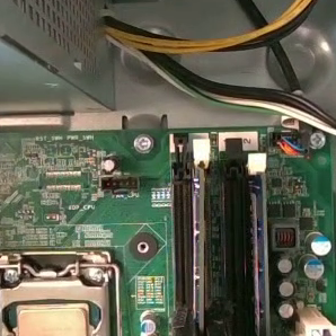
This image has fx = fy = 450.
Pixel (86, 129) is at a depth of 7.6 inches.
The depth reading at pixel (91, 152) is 7.4 inches.
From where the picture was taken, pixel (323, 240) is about 7.0 inches away.
